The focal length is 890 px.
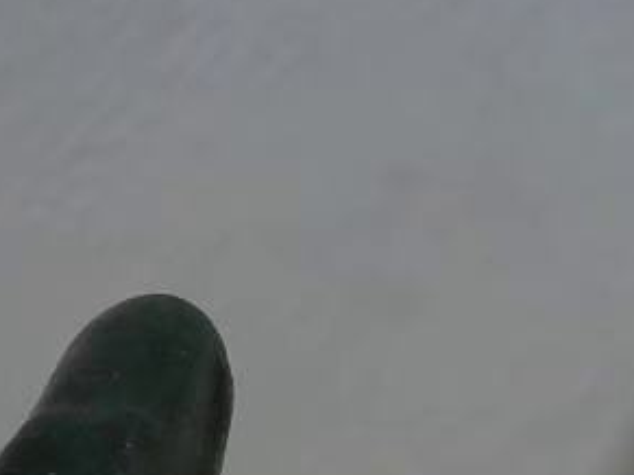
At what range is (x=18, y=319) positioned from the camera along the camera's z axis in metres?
0.20

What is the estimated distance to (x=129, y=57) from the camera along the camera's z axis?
18.1 centimetres

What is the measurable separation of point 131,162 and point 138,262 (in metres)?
0.02

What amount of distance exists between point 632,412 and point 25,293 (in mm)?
179

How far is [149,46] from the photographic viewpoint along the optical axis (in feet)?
0.59

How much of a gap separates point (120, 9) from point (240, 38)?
2.2 cm

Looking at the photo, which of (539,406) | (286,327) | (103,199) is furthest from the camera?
(539,406)

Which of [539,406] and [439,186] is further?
[539,406]

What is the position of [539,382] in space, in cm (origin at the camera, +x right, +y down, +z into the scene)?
(6.5, 4.2, 25.1)

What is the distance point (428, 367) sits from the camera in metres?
0.24

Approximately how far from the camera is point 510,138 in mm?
208

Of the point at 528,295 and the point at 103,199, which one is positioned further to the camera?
the point at 528,295

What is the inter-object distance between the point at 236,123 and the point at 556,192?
0.267 feet

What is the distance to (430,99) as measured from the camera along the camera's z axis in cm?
19.8

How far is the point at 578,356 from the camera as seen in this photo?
249mm

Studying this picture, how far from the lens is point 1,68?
0.18 m

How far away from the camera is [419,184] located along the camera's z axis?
0.21m

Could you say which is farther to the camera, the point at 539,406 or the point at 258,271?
the point at 539,406

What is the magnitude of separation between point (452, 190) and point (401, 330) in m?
0.04

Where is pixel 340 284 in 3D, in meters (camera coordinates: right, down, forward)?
(0.006, 0.012, 0.218)

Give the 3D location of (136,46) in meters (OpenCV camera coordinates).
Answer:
(-0.034, -0.036, 0.180)

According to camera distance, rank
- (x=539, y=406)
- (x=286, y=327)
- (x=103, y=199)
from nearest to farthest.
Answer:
(x=103, y=199) < (x=286, y=327) < (x=539, y=406)
